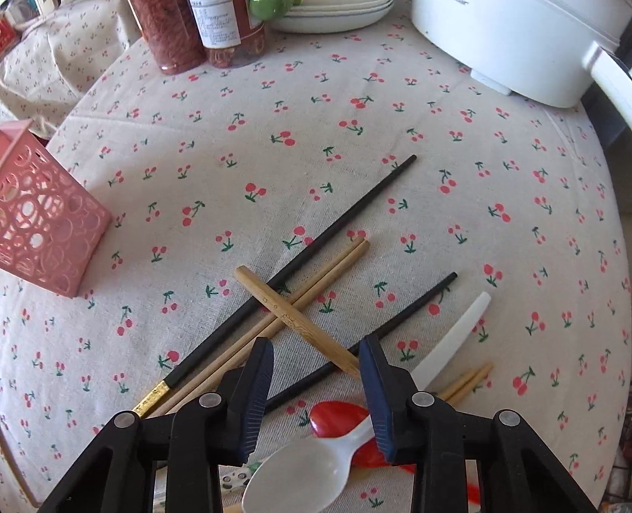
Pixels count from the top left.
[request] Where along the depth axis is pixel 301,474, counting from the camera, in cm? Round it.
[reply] 11 cm.
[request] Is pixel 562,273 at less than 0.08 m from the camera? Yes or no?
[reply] No.
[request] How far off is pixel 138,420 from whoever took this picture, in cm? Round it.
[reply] 6 cm.
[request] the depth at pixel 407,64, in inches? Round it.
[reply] 8 in.
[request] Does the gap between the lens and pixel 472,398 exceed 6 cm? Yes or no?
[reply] Yes.
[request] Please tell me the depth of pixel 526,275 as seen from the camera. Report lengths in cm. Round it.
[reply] 15 cm.
